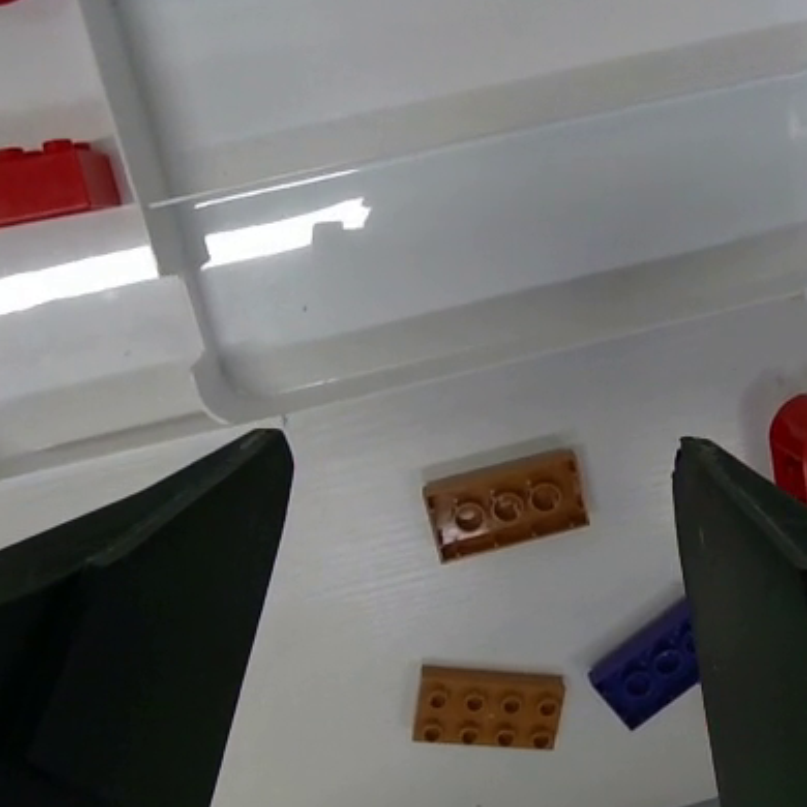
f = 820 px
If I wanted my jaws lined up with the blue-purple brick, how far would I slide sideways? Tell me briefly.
Something like 7.0 cm right.
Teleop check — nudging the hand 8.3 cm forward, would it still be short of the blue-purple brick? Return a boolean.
false
